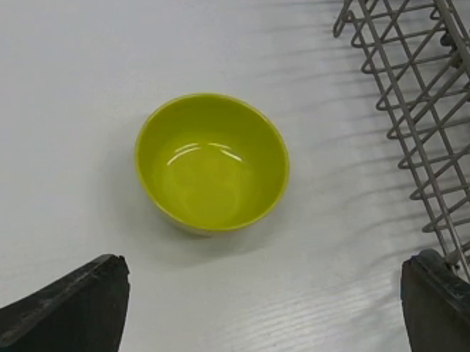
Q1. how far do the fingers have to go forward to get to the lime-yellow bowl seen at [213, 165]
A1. 8.9in

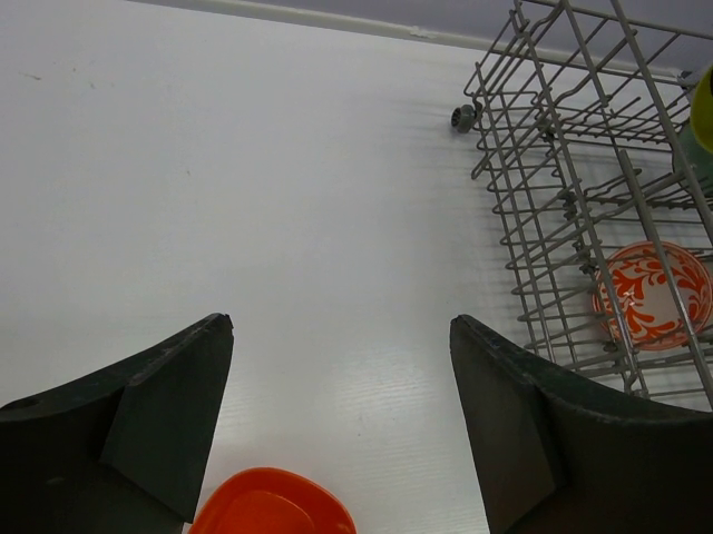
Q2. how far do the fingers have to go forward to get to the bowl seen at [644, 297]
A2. 7.4in

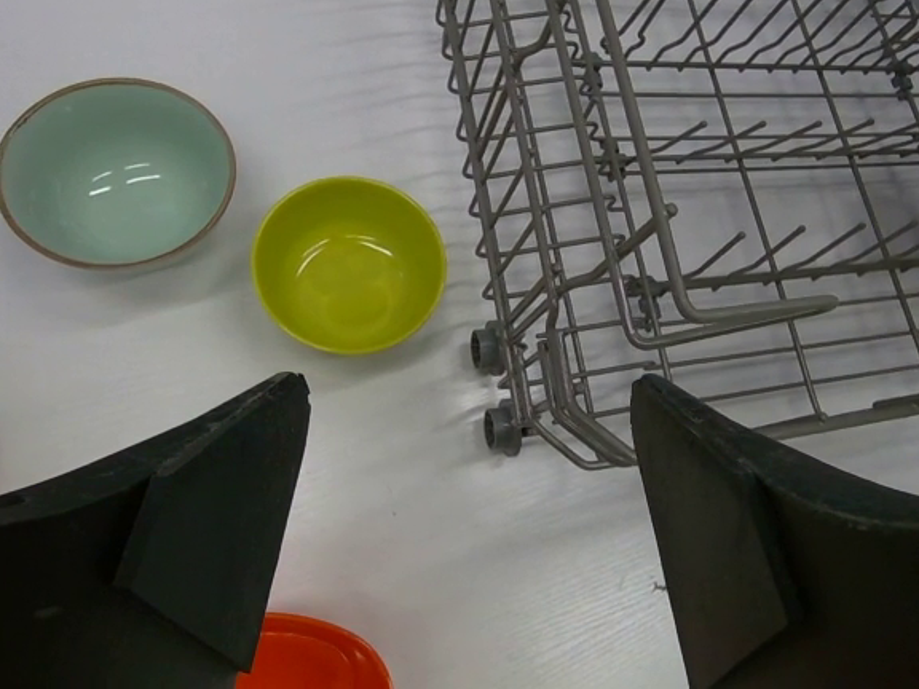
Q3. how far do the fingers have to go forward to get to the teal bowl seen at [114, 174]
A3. 8.8in

